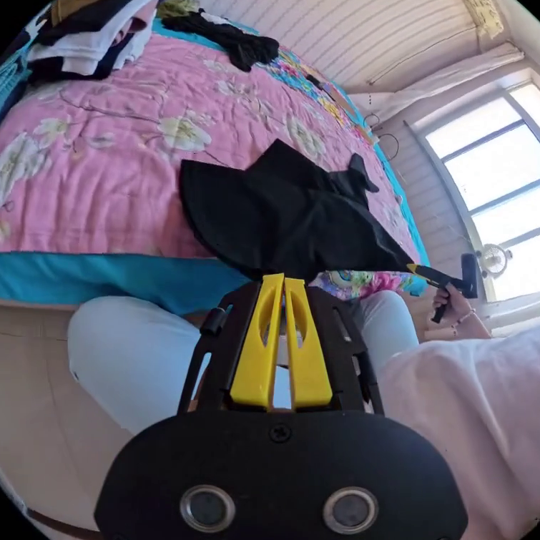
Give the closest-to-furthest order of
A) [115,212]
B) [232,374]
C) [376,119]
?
1. [232,374]
2. [115,212]
3. [376,119]

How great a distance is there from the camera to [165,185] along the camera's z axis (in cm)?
22.0

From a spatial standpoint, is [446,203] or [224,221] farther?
[446,203]

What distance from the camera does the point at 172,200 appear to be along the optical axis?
8.79 inches

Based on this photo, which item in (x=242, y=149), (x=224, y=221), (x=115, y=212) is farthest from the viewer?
(x=242, y=149)

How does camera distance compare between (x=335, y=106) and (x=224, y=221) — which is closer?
(x=224, y=221)

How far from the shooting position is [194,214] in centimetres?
22.9

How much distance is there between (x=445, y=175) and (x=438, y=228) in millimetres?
487

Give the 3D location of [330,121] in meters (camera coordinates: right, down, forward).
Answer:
(0.229, -0.601, 0.662)

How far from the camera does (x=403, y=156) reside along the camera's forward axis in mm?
1378

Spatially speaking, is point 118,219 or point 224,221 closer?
point 118,219

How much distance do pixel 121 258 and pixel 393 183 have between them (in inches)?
48.27

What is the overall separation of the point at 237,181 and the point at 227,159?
0.06m

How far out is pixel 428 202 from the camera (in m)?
1.24

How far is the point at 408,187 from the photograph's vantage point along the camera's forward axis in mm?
1361

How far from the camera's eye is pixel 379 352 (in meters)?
0.36

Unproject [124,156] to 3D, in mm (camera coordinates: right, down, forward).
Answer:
(-185, -140, 192)

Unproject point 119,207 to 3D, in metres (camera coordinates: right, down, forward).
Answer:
(-0.167, -0.069, 0.182)

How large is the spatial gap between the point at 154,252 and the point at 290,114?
564 mm

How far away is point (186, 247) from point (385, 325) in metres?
0.45

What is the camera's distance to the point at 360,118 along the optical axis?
3.795 ft

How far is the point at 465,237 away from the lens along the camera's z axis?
1.02m

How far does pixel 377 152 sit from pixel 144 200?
129.5 cm
